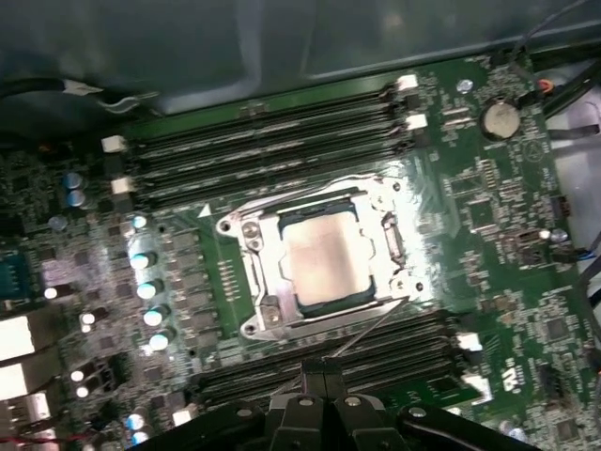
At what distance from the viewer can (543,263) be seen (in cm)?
21.1

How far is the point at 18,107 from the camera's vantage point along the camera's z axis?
147 millimetres

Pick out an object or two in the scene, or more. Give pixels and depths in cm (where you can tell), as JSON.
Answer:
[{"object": "thin wire locking lever", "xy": [371, 329]}, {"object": "cpu cover", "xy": [251, 235], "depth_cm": 19.0}]

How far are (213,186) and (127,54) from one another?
0.072 metres

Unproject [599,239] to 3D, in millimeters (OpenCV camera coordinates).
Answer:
(150, 5, 183)

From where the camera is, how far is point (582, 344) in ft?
0.699

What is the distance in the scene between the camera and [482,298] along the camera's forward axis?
207mm

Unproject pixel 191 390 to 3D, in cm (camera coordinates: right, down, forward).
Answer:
(-5.2, 7.8, 18.1)

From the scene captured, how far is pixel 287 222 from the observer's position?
0.634 ft

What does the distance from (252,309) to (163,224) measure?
64 millimetres

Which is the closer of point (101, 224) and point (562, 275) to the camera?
point (101, 224)

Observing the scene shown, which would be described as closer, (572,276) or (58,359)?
(58,359)

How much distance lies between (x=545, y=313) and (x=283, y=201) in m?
0.162

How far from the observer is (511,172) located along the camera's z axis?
21.0 cm

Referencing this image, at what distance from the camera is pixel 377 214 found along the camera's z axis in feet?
0.647

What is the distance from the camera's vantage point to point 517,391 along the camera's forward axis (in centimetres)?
20.9

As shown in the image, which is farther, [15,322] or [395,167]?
[395,167]

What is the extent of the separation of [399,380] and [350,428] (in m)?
0.114
